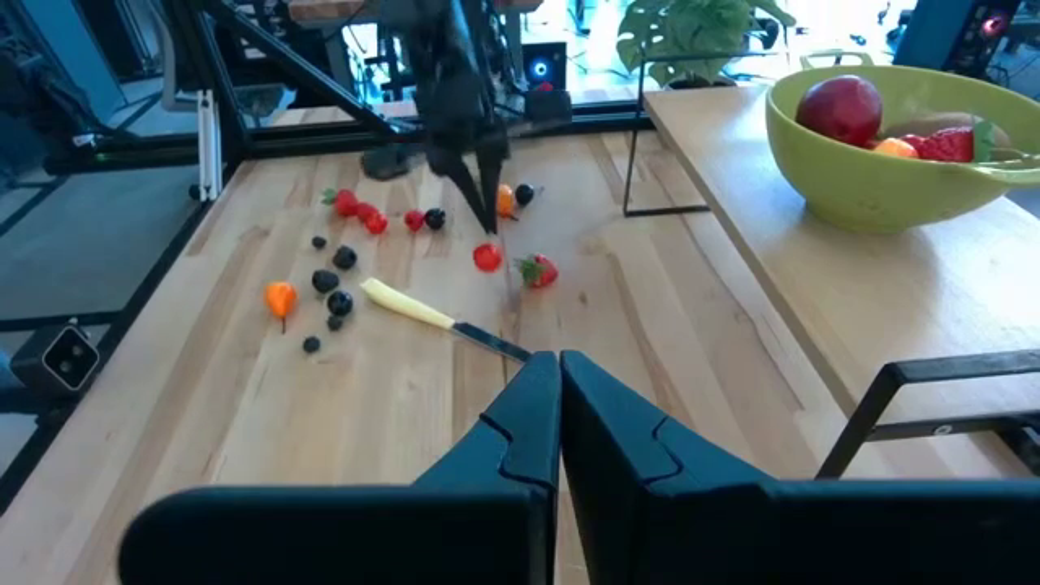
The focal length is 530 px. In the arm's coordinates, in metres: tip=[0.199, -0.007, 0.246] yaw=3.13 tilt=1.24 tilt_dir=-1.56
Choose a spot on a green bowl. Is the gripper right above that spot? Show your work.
Green bowl: pixel (879, 194)
Going straight down, the gripper lands: below the picture
Error right in the picture ≈ 0.180 m
Error up in the picture ≈ 0.176 m
Picture right, in the arm's axes = (cos(yaw), sin(yaw)) = (cos(3.13), sin(3.13)) = (-1.000, 0.012)
Picture up, in the arm's axes = (-sin(yaw), cos(yaw)) = (-0.012, -1.000)
Move = error right · picture right + error up · picture up = 0.180 · (-1.000, 0.012) + 0.176 · (-0.012, -1.000) = (-0.182, -0.174) m
Target = tip + move = (0.199, -0.007) + (-0.182, -0.174) = (0.017, -0.181) m
Distance to move = √((-0.182)² + (-0.174)²) = 0.252 m
Lined up (within 0.02 m)? 0.252 ≥ 0.02, so no
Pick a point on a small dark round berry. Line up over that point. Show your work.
Small dark round berry: pixel (342, 301)
Going straight down, the gripper lands: below the picture
Error right in the picture ≈ -0.194 m
Error up in the picture ≈ 0.308 m
Picture right, in the arm's axes = (cos(yaw), sin(yaw)) = (cos(3.13), sin(3.13)) = (-1.000, 0.012)
Picture up, in the arm's axes = (-sin(yaw), cos(yaw)) = (-0.012, -1.000)
Move = error right · picture right + error up · picture up = -0.194 · (-1.000, 0.012) + 0.308 · (-0.012, -1.000) = (0.190, -0.310) m
Target = tip + move = (0.199, -0.007) + (0.190, -0.310) = (0.389, -0.317) m
Distance to move = √(0.190² + (-0.310)²) = 0.364 m
Lined up already (within 0.02 m)? 0.364 ≥ 0.02, so no
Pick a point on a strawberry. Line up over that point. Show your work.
Strawberry: pixel (948, 147)
Going straight down, the gripper lands: below the picture
Error right in the picture ≈ 0.208 m
Error up in the picture ≈ 0.179 m
Picture right, in the arm's axes = (cos(yaw), sin(yaw)) = (cos(3.13), sin(3.13)) = (-1.000, 0.012)
Picture up, in the arm's axes = (-sin(yaw), cos(yaw)) = (-0.012, -1.000)
Move = error right · picture right + error up · picture up = 0.208 · (-1.000, 0.012) + 0.179 · (-0.012, -1.000) = (-0.210, -0.177) m
Target = tip + move = (0.199, -0.007) + (-0.210, -0.177) = (-0.011, -0.184) m
Distance to move = √((-0.210)² + (-0.177)²) = 0.275 m
Lined up already (within 0.02 m)? 0.275 ≥ 0.02, so no
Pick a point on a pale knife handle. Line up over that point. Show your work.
Pale knife handle: pixel (392, 299)
Going straight down, the gripper lands: below the picture
Error right in the picture ≈ -0.149 m
Error up in the picture ≈ 0.316 m
Picture right, in the arm's axes = (cos(yaw), sin(yaw)) = (cos(3.13), sin(3.13)) = (-1.000, 0.012)
Picture up, in the arm's axes = (-sin(yaw), cos(yaw)) = (-0.012, -1.000)
Move = error right · picture right + error up · picture up = -0.149 · (-1.000, 0.012) + 0.316 · (-0.012, -1.000) = (0.145, -0.318) m
Target = tip + move = (0.199, -0.007) + (0.145, -0.318) = (0.344, -0.325) m
Distance to move = √(0.145² + (-0.318)²) = 0.349 m
Lined up already (within 0.02 m)? 0.349 ≥ 0.02, so no
